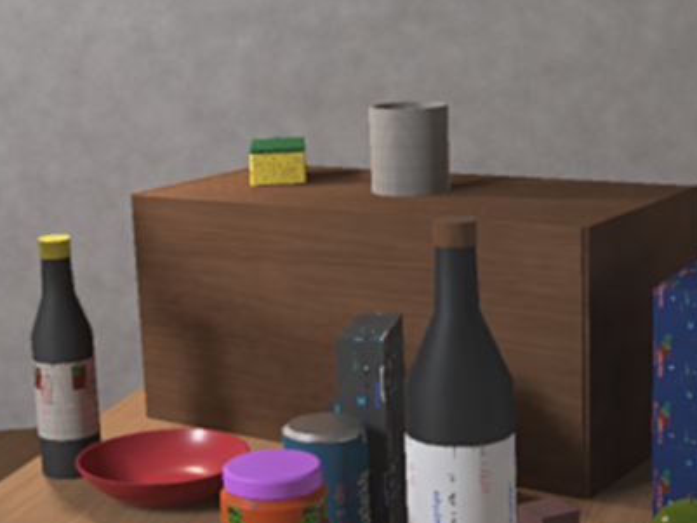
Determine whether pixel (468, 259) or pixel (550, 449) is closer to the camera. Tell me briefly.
Of pixel (468, 259) and pixel (550, 449), the camera is closer to pixel (468, 259).
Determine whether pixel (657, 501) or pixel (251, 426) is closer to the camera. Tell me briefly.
Of pixel (657, 501) and pixel (251, 426), the camera is closer to pixel (657, 501).
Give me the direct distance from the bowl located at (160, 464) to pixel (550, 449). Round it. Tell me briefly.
The bowl located at (160, 464) and pixel (550, 449) sit about 0.4 meters from each other.
